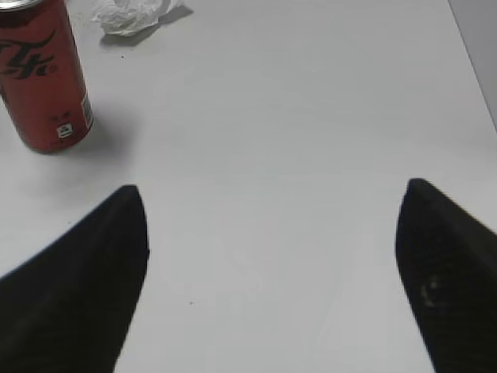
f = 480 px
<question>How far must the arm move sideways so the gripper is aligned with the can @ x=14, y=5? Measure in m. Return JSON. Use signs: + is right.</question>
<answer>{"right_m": -0.141}</answer>
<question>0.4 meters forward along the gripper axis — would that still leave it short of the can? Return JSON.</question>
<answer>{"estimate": false}</answer>
